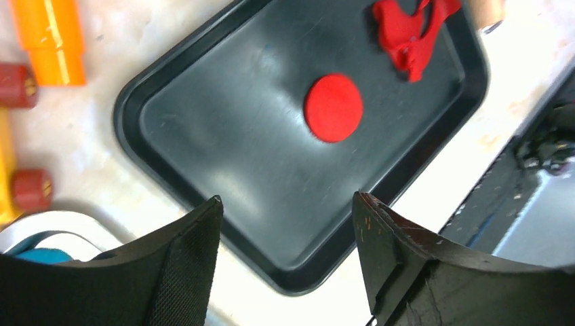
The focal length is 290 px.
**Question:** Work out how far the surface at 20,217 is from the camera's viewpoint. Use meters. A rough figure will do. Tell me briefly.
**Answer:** Approximately 0.19m.

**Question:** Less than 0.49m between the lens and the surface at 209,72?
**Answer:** Yep

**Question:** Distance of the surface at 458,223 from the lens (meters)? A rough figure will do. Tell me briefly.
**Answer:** Close to 0.40m.

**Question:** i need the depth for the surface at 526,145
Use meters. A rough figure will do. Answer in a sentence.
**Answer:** I'd estimate 0.43m.

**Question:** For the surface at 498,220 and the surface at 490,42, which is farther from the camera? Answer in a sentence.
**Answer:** The surface at 498,220 is farther.

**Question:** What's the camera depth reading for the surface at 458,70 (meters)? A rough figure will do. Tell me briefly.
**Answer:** 0.35m from the camera.

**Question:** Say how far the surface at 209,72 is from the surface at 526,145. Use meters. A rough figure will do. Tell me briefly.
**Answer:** Close to 0.46m.

